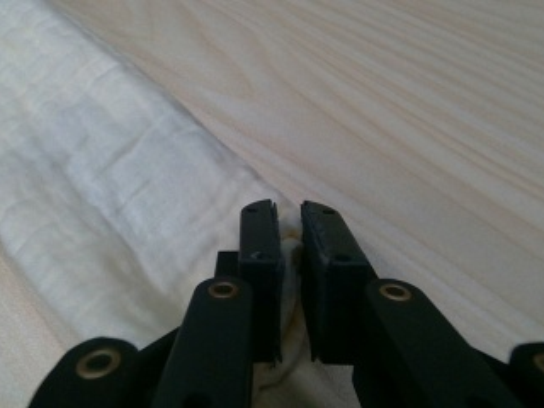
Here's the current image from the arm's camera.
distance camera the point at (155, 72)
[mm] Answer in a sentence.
The point at (155, 72) has a depth from the camera of 152 mm.
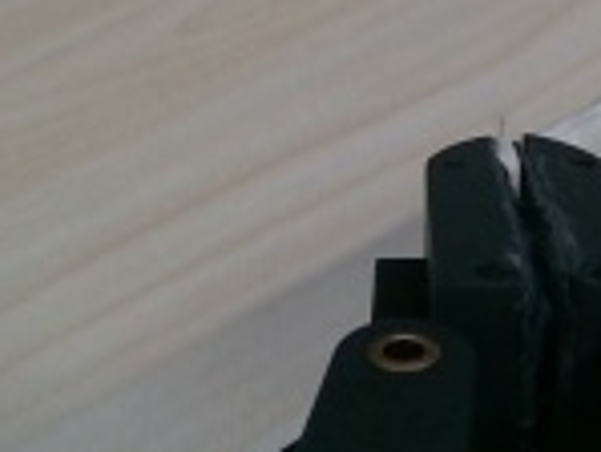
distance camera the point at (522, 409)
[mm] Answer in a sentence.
The point at (522, 409) has a depth from the camera of 80 mm.
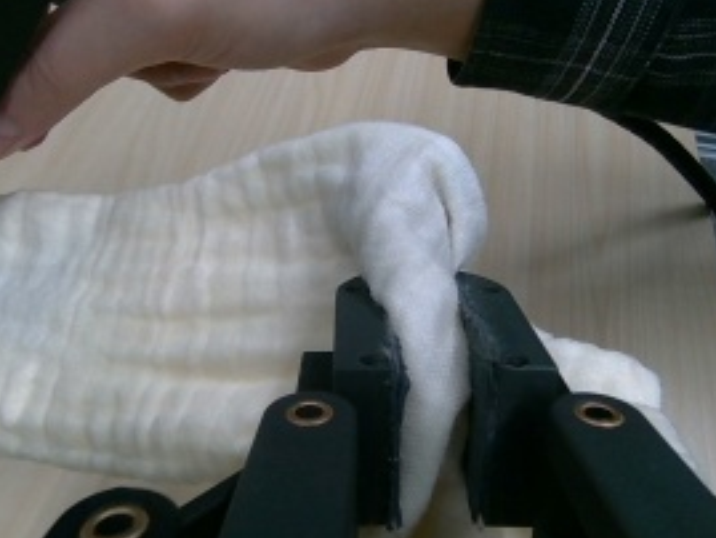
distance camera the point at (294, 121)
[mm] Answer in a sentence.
The point at (294, 121) has a depth from the camera of 399 mm.
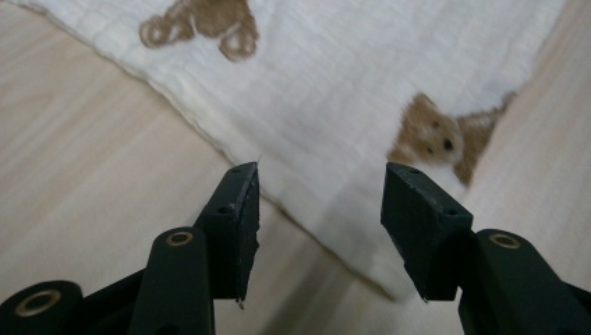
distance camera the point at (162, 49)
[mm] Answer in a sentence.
The point at (162, 49) has a depth from the camera of 157 mm.
